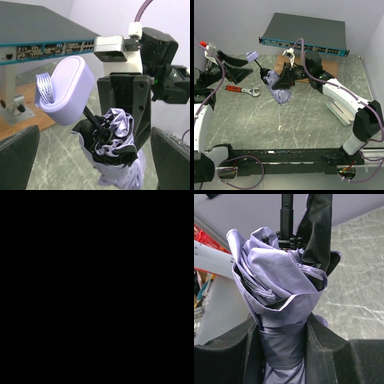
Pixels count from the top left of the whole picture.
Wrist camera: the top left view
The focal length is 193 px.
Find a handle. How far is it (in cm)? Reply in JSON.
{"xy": [65, 96], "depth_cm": 13.8}
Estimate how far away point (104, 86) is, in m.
0.287
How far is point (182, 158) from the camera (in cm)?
9.0
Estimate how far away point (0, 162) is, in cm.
9.3
